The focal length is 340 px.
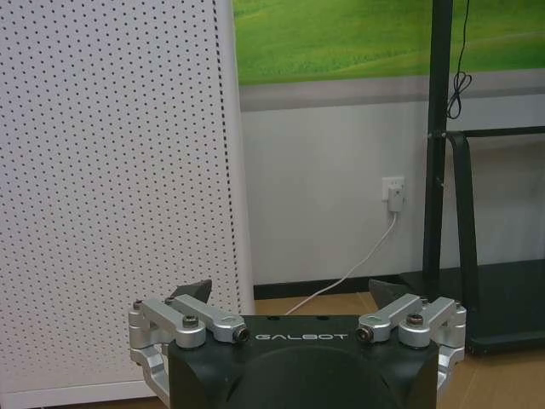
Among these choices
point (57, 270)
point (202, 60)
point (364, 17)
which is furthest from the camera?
point (364, 17)

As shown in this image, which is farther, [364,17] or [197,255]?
[364,17]

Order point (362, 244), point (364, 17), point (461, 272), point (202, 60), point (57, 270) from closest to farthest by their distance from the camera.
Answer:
point (202, 60)
point (57, 270)
point (461, 272)
point (364, 17)
point (362, 244)

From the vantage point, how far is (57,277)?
66.8cm

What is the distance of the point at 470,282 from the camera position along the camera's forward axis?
0.93 metres

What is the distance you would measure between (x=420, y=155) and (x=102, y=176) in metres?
1.01

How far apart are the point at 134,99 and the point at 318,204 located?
74.6 centimetres

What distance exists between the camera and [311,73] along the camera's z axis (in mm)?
1104

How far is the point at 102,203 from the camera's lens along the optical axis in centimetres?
64.1

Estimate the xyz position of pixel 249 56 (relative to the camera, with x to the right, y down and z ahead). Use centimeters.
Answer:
(-7.8, -49.8, 108.3)

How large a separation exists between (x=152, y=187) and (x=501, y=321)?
3.094 ft

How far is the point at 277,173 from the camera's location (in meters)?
1.17

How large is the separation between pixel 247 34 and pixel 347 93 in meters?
0.38

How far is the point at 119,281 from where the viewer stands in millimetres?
675

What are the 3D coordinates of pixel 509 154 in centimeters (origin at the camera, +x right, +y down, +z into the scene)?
(85.1, -19.9, 119.2)

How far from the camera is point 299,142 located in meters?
1.15

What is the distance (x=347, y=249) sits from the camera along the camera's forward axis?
48.90 inches

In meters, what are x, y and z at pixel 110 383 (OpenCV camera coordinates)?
(-0.354, 0.379, 0.723)

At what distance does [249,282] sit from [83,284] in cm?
33.4

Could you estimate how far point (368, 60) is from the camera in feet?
3.62

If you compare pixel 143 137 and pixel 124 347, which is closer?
pixel 143 137

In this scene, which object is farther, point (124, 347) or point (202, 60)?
point (124, 347)

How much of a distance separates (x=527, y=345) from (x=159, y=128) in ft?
3.27
